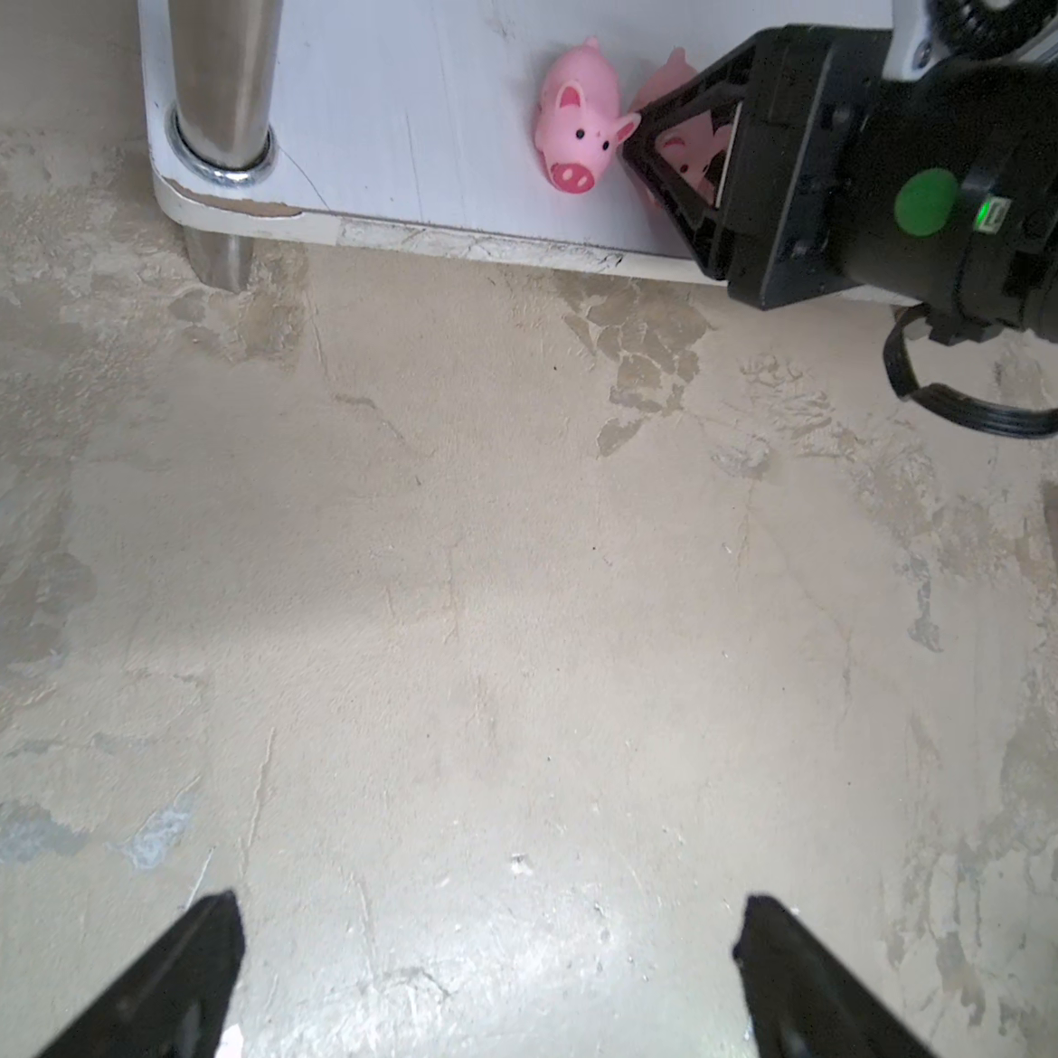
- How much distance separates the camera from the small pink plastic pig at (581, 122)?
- 21.9 cm
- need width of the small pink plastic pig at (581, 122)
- 3.5 cm
